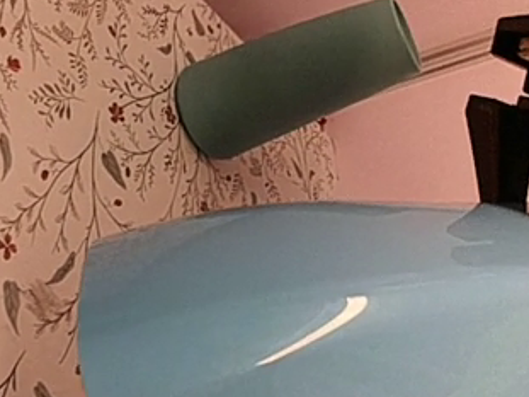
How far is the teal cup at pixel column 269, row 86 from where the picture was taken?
19.2 in
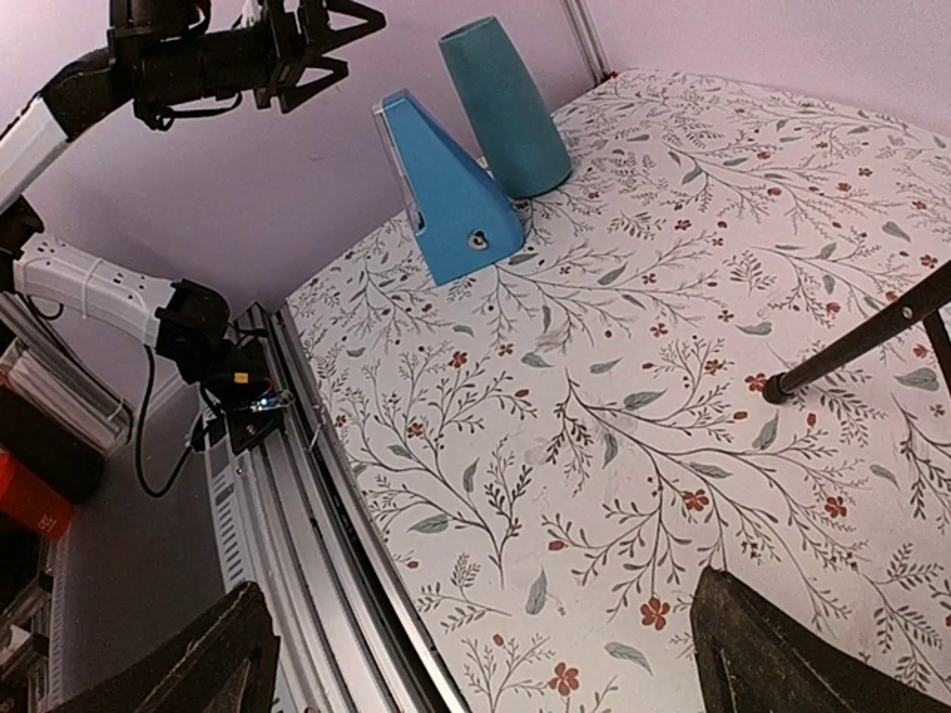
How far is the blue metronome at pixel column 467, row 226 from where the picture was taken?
20.1 in
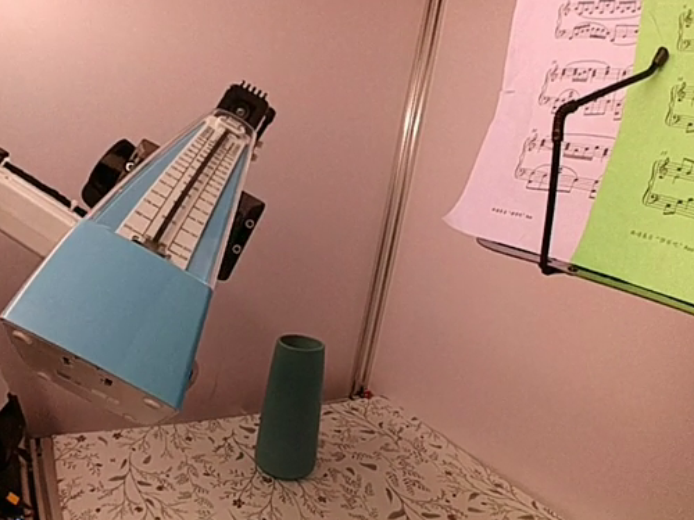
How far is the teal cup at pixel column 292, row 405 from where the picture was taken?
26.4 in
